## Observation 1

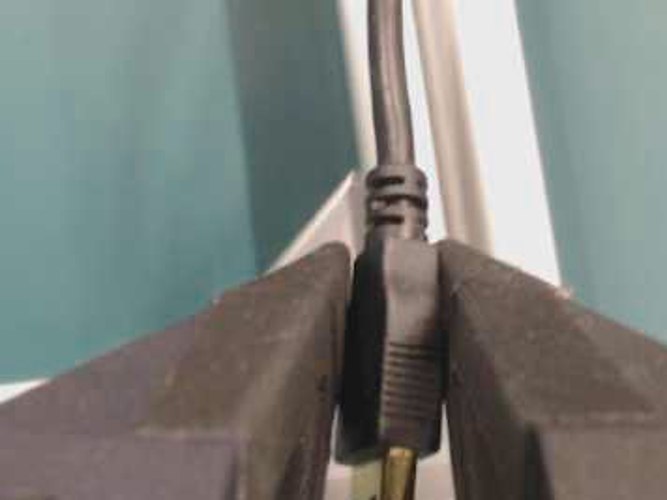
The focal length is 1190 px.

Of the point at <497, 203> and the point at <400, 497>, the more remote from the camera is the point at <497, 203>.
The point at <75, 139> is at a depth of 22.6 centimetres.
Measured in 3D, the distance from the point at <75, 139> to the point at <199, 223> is 2.9 centimetres.
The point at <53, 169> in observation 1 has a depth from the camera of 22.5 centimetres.
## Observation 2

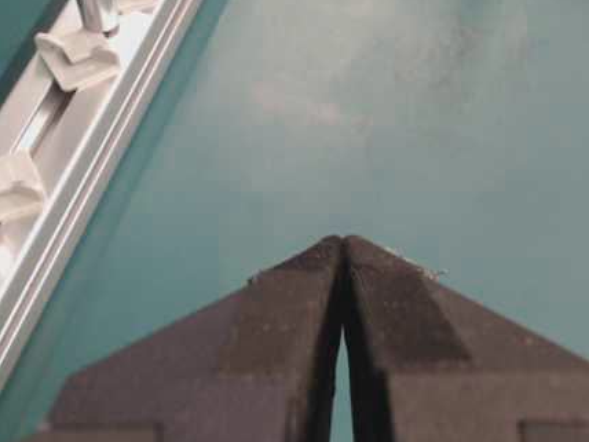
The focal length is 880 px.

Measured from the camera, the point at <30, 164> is 24.5 centimetres away.
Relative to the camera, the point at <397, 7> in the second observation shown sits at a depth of 32.7 centimetres.
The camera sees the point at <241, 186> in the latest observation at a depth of 28.4 centimetres.
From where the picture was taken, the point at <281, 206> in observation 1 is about 22.4 centimetres away.
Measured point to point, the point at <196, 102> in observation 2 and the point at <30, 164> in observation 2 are 7.3 centimetres apart.
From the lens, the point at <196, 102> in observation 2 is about 30.1 centimetres away.
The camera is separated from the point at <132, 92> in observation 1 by 22.8 centimetres.
